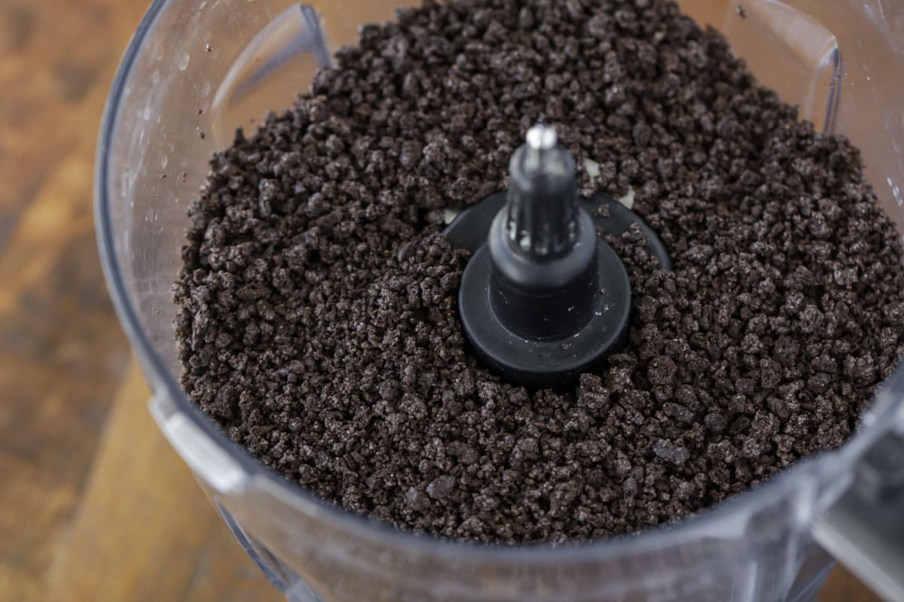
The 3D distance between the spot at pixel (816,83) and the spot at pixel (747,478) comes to 5.7 inches.
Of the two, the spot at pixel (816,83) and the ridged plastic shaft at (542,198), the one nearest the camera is the ridged plastic shaft at (542,198).
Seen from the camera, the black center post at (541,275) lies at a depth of 14.4 inches.
